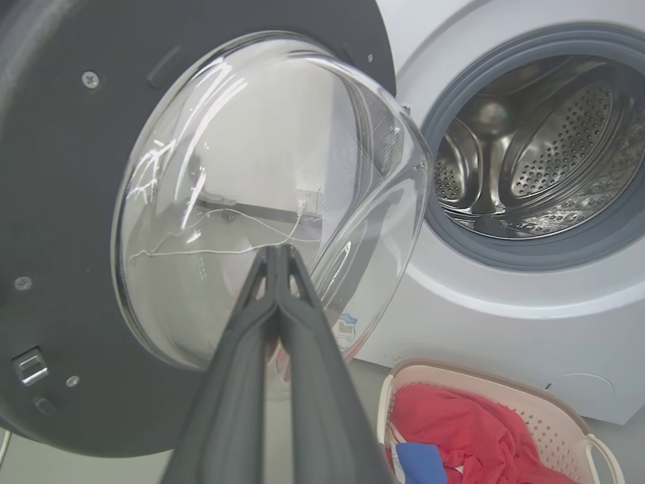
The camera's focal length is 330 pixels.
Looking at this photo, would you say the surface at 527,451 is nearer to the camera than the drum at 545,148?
Yes.

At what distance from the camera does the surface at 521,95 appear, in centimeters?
74.0

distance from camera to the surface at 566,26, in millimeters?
379

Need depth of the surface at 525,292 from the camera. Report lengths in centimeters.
56.4

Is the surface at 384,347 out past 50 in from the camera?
No.

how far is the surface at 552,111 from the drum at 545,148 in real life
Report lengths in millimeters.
83

